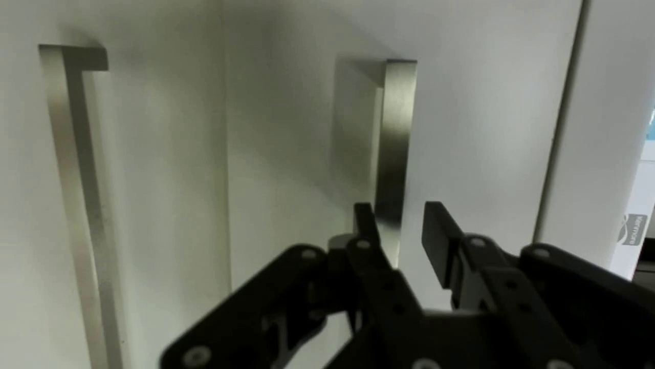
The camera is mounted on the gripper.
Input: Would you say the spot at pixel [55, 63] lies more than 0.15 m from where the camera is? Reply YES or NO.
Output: YES.
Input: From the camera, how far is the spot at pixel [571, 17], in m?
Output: 0.160 m.
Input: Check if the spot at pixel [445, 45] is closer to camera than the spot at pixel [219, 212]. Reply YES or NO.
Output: YES.
